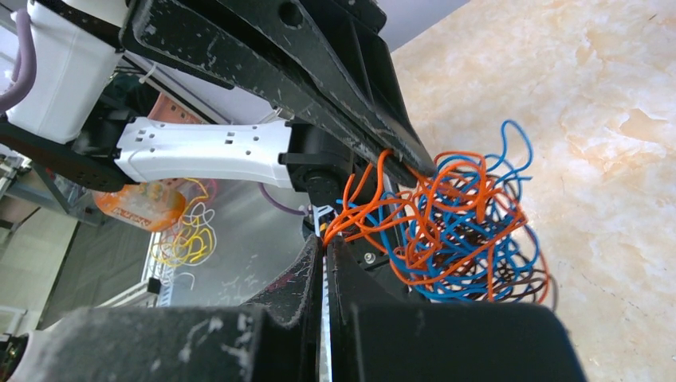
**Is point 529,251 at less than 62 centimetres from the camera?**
Yes

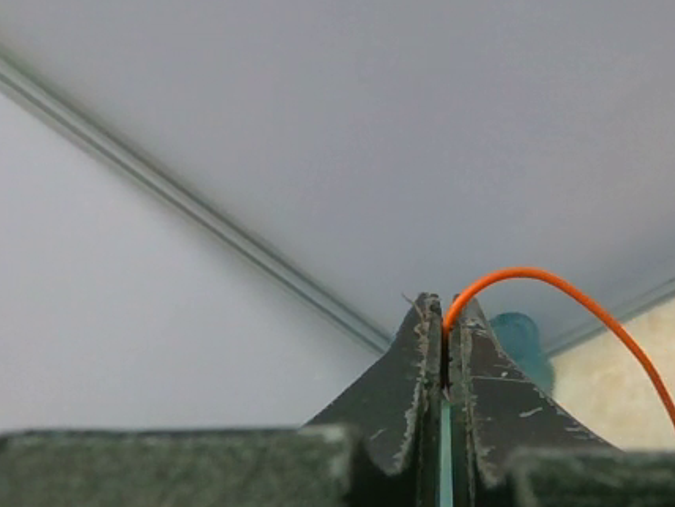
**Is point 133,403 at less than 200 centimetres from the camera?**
Yes

